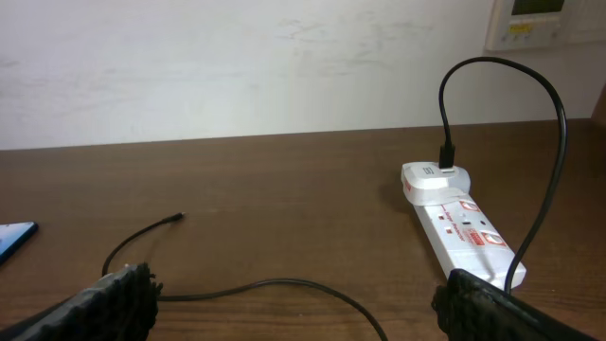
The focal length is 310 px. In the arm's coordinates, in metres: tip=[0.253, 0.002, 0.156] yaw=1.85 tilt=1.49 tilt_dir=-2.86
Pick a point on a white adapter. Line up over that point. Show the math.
White adapter: at (470, 246)
Where the gripper would land: below the picture
Offset right in the picture ≈ 0.152 m
Offset up in the picture ≈ 0.156 m
Picture right, in the arm's axes = (cos(yaw), sin(yaw)) = (cos(1.85), sin(1.85)) = (-0.276, 0.961)
Picture up, in the arm's axes = (-sin(yaw), cos(yaw)) = (-0.961, -0.276)
Move = offset right × picture right + offset up × picture up = 0.152 × (-0.276, 0.961) + 0.156 × (-0.961, -0.276) = (-0.192, 0.103) m
Goal = tip + move = (0.253, 0.002) + (-0.192, 0.103) = (0.061, 0.105) m
Length of the move = √((-0.192)² + 0.103²) = 0.218 m
Already lined up (within 0.02 m)? 0.218 ≥ 0.02, so no
